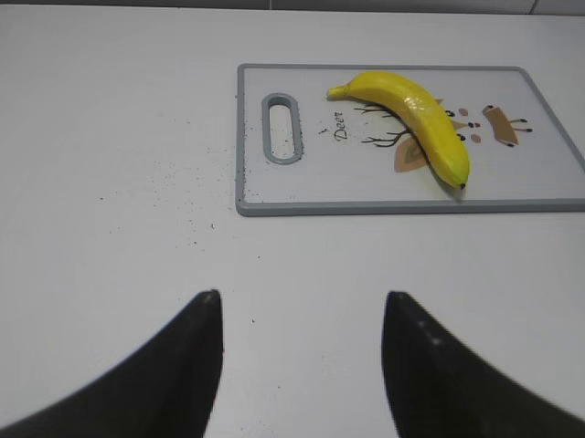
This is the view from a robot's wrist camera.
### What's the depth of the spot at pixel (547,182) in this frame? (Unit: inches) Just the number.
18

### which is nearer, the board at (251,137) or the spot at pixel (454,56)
board at (251,137)

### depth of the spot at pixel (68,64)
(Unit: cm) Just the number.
54

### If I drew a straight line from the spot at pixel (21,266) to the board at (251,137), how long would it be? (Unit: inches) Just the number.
9

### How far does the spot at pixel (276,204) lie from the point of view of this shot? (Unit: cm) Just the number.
41

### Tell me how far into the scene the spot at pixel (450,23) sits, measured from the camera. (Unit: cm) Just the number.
63

